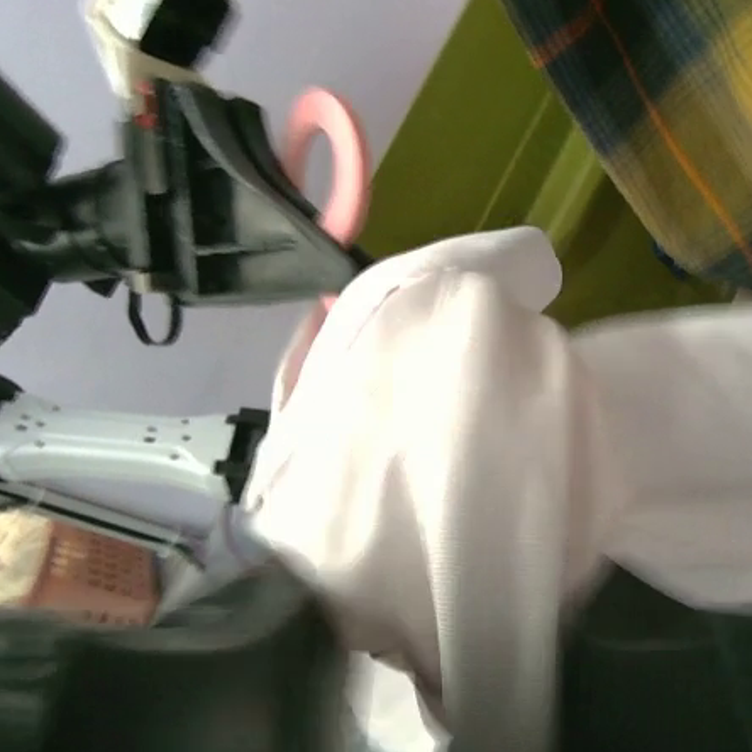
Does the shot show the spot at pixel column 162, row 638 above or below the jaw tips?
below
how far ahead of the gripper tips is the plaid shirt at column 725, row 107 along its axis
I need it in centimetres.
13.3 cm
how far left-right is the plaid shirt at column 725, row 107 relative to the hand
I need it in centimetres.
9.3 cm right
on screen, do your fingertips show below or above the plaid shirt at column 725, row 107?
below
